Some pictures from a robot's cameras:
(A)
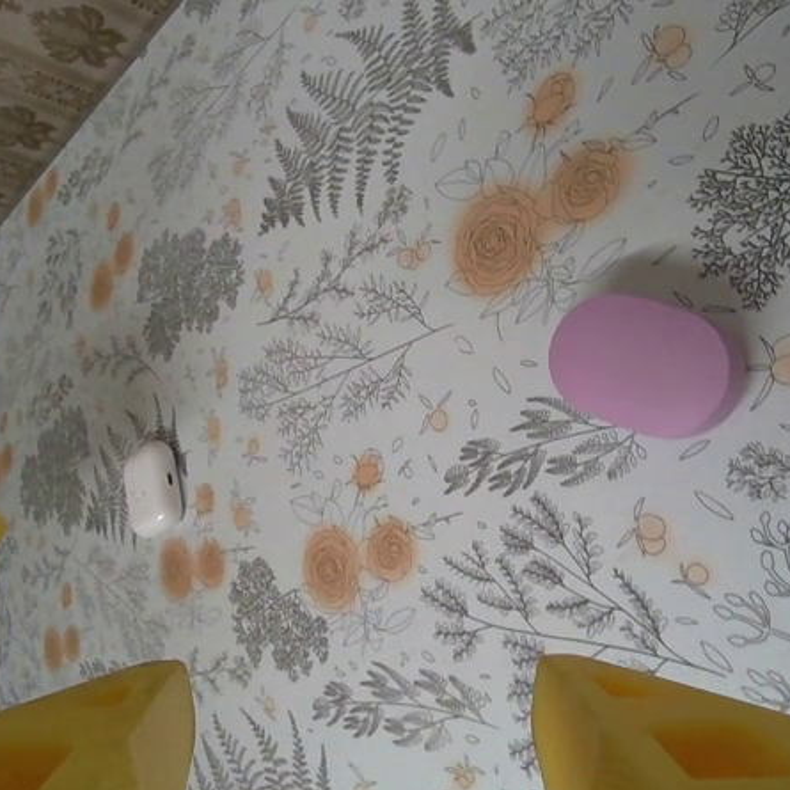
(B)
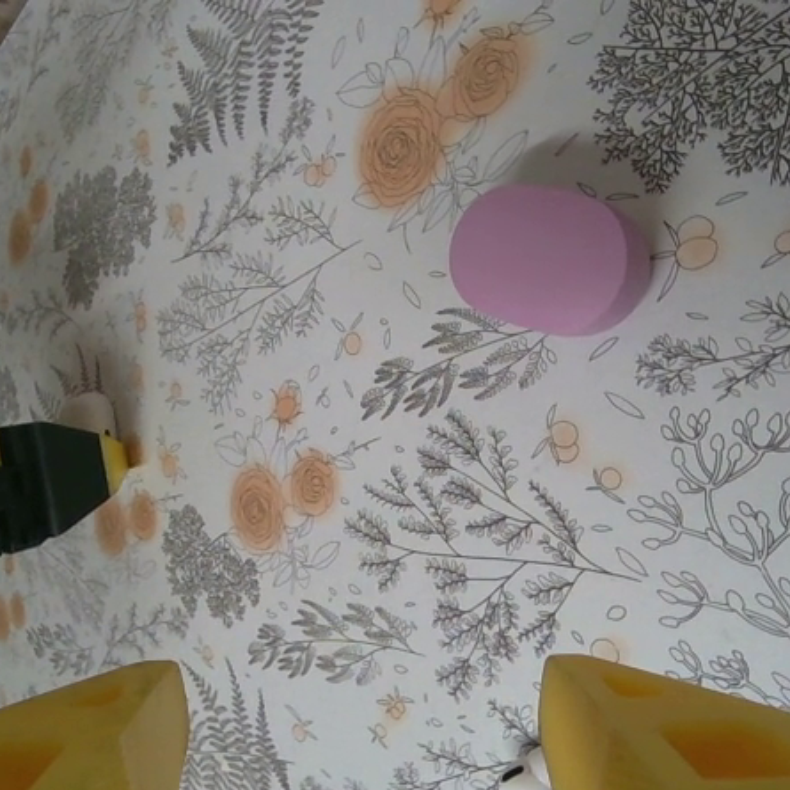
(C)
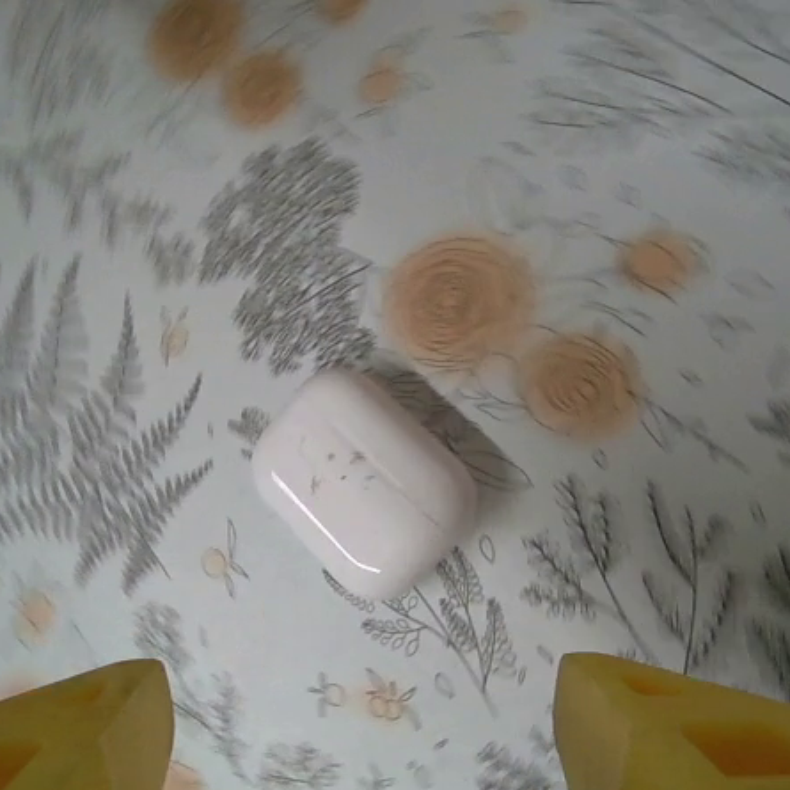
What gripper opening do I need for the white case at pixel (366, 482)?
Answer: It's about 57 millimetres across.
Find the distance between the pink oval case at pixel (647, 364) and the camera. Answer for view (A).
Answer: I'd say 212 millimetres.
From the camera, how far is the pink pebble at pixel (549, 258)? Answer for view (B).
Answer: It's about 197 millimetres away.
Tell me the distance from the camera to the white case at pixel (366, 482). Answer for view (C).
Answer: Roughly 175 millimetres from the viewpoint.
